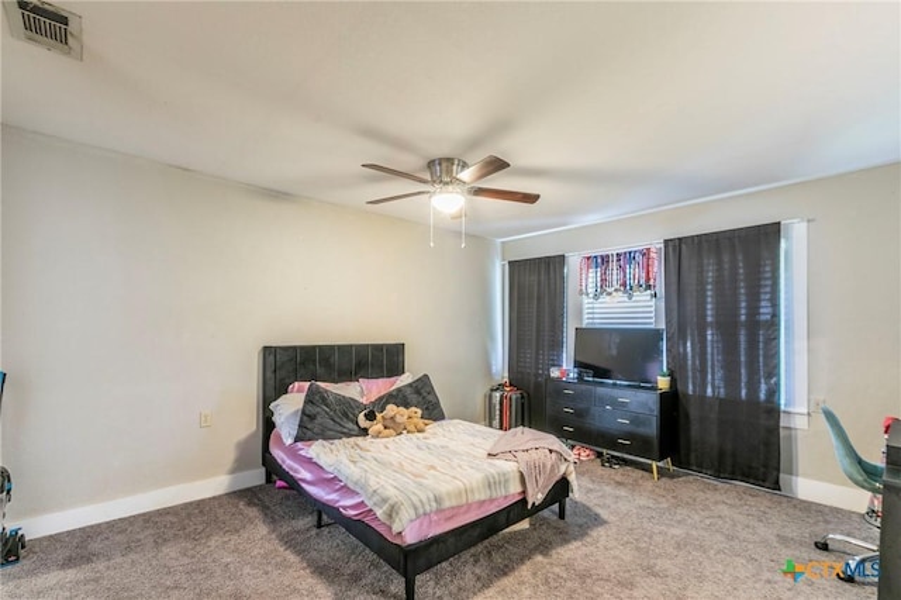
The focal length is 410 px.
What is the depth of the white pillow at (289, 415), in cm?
323.7
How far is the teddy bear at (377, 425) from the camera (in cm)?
327.1
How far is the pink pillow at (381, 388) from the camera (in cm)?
372.7
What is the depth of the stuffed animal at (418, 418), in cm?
338.3
